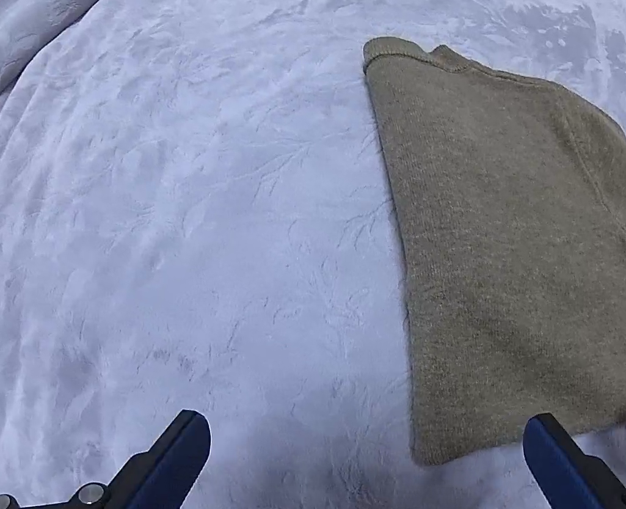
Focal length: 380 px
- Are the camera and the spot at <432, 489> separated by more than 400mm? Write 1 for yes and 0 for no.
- 0
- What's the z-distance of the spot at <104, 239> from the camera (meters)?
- 0.267m.
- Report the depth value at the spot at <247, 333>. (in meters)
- Maybe 0.226m.
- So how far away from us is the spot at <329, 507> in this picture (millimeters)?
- 182mm, roughly.
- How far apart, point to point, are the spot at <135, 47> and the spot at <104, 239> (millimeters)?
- I'd say 215mm.
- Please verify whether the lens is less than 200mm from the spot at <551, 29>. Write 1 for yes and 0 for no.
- 0
